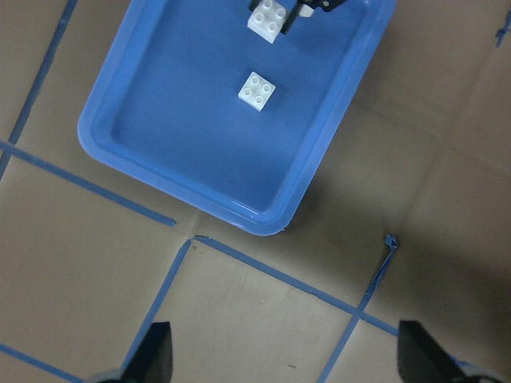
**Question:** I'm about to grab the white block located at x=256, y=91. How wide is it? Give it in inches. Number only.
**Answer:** 1.2

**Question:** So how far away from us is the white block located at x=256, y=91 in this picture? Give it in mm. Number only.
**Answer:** 429

